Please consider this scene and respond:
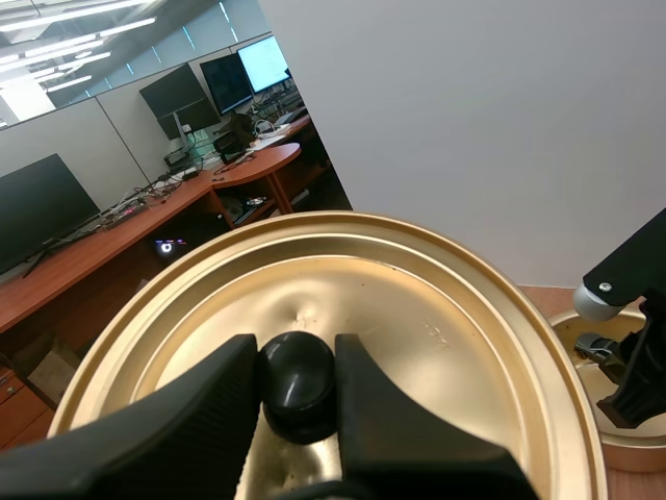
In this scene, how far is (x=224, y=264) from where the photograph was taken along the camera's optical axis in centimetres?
17.2

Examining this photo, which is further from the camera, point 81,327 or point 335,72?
point 81,327

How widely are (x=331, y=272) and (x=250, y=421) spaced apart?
0.077 m

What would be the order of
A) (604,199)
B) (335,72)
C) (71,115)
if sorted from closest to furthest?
(604,199) → (335,72) → (71,115)

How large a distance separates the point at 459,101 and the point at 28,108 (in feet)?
10.384

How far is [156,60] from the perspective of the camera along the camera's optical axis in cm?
350.2

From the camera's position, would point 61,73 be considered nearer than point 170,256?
No

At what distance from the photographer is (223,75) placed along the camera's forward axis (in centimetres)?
271.5

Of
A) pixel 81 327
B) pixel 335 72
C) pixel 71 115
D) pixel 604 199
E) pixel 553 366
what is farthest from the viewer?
pixel 71 115

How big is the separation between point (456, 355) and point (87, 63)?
13.013ft

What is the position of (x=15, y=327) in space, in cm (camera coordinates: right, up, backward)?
(-139.5, -33.7, -171.8)

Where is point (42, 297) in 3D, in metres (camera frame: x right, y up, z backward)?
(-1.144, -0.185, -1.536)

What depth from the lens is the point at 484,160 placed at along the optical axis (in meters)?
0.516

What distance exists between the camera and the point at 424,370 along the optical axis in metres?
0.146

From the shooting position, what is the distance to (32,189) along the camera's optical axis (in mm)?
2013

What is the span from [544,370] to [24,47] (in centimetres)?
401.6

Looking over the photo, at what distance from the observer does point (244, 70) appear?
2.874 metres

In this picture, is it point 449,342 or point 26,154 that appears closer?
point 449,342

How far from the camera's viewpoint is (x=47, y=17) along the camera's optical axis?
314.4 cm

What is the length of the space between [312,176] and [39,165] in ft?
5.242

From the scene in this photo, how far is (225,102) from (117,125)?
2.284 ft

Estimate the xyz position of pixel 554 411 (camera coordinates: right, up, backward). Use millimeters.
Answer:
(63, -48, -118)

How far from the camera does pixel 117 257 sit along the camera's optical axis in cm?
208.0
